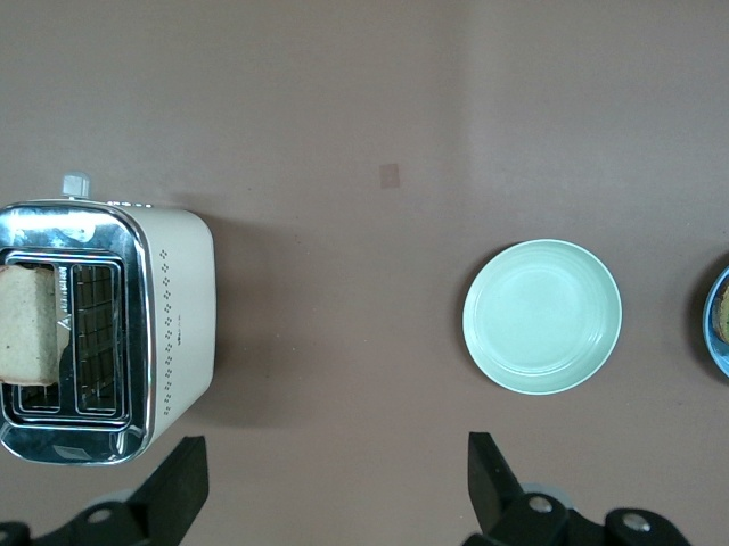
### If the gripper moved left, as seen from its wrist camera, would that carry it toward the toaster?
Yes.

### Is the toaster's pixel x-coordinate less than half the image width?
Yes.

